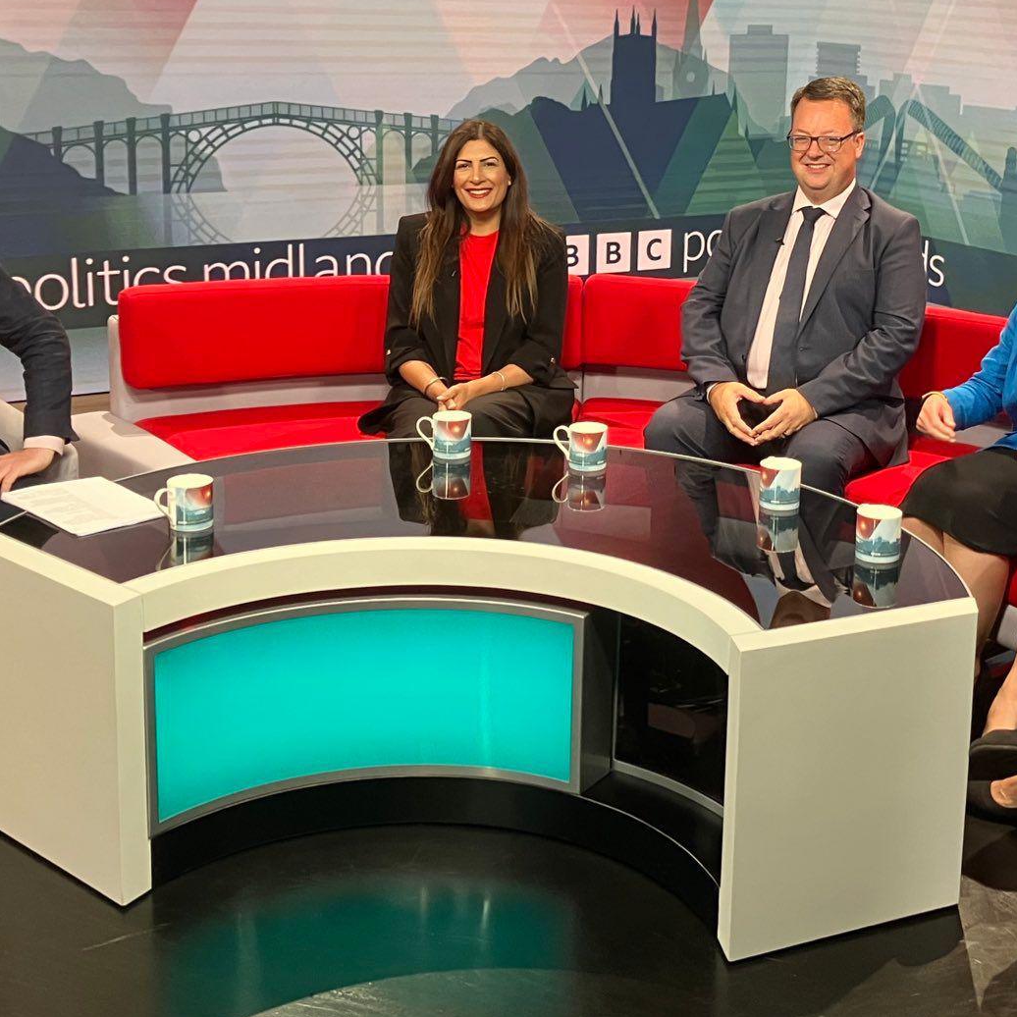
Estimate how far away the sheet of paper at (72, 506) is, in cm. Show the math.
Edge pixels: (1, 497), (163, 516)
Actual span ≈ 33.2 cm
Span in the image = √((163 - 1)² + (516 - 497)²) = 163 px
Focal length ≈ 1810 px
Depth = focal length × actual span / span in the image = 1810 × 33.2 / 163 = 368.7 cm
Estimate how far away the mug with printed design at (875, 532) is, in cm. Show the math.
Edge pixels: (878, 504), (878, 568)
Actual span ≈ 12.2 cm
Span in the image = 568 - 504 = 64 px
Depth = focal length × actual span / span in the image = 1810 × 12.2 / 64 = 345.0 cm
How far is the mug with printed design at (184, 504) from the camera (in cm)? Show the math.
Edge pixels: (186, 473), (186, 535)
Actual span ≈ 12.0 cm
Span in the image = 535 - 473 = 62 px
Depth = focal length × actual span / span in the image = 1810 × 12.0 / 62 = 350.3 cm
